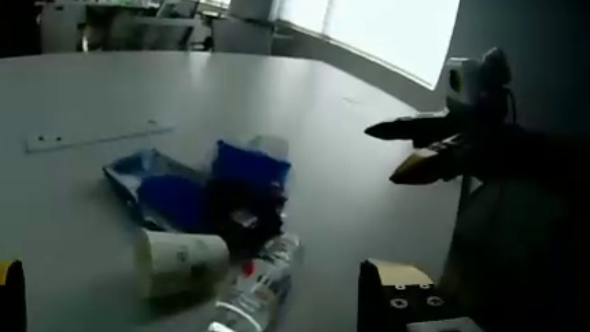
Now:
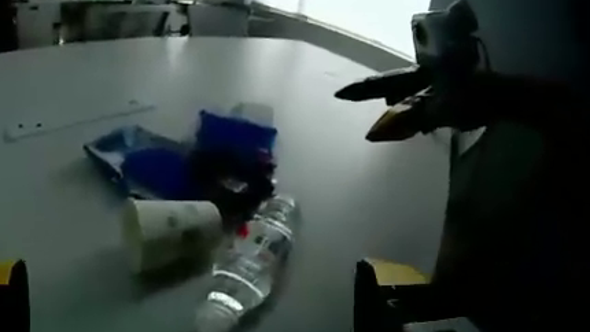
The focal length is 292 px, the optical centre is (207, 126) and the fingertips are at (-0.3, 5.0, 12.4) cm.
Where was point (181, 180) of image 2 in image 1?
[194, 209]
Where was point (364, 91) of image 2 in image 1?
[392, 130]
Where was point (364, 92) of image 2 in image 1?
[392, 132]
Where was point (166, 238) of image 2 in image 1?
[175, 271]
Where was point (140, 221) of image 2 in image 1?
[152, 254]
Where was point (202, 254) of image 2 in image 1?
[207, 287]
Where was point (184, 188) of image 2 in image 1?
[196, 218]
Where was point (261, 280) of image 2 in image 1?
[260, 316]
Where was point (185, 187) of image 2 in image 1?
[198, 216]
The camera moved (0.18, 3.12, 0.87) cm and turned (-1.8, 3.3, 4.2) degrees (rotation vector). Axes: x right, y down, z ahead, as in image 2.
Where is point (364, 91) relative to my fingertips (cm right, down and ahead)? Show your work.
Same point in image 1: (392, 130)
Lens distortion: too large to triangulate
Estimated depth ≈ 28.0 cm
Right of the camera ≈ 16.8 cm
Down from the camera ≈ -3.8 cm
Offset = (right, down, depth) - fingertips = (16.8, -3.8, 28.0) - (-0.3, 5.0, 12.4) = (17.1, -8.8, 15.6) cm
Between the fingers? no
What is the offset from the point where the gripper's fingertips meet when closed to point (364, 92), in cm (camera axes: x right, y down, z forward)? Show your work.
Same point in image 1: (392, 132)
Lens distortion: too large to triangulate
Estimated depth ≈ 28.1 cm
Right of the camera ≈ 16.9 cm
Down from the camera ≈ -3.7 cm
Offset = (right, down, depth) - fingertips = (16.9, -3.7, 28.1) - (-0.3, 5.0, 12.4) = (17.2, -8.7, 15.7) cm
Between the fingers? no
